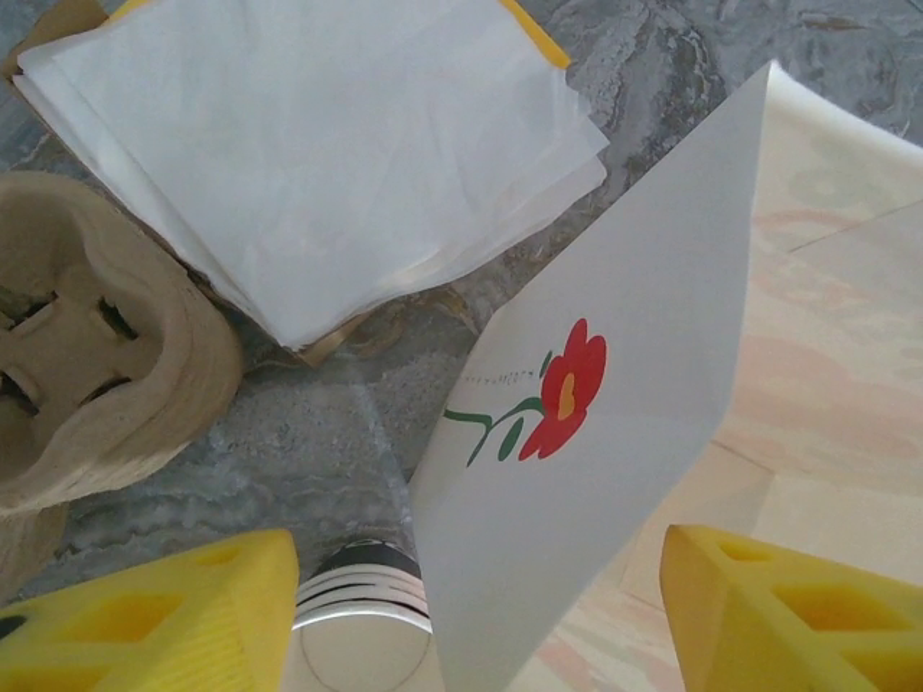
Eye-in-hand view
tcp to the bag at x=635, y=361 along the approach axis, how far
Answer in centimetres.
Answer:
2.8 cm in the pointing direction.
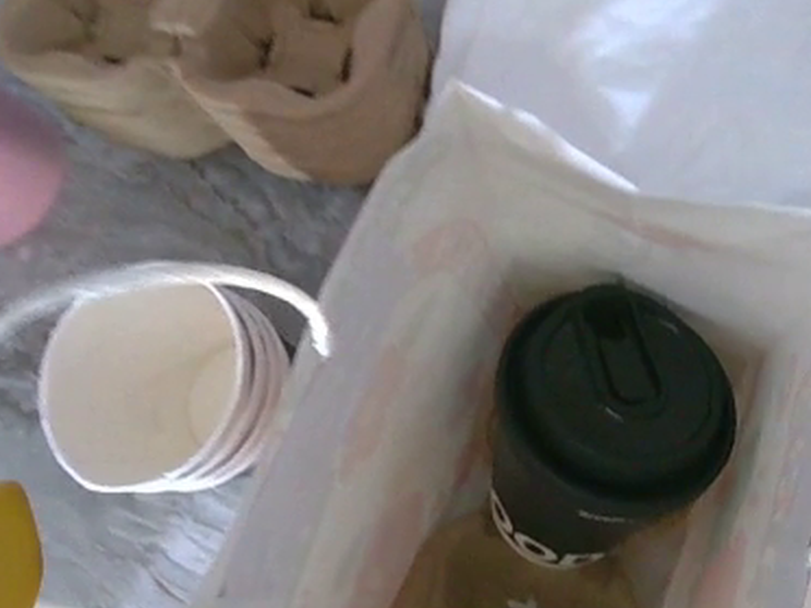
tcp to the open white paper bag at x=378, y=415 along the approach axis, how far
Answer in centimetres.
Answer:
15.4 cm in the pointing direction.
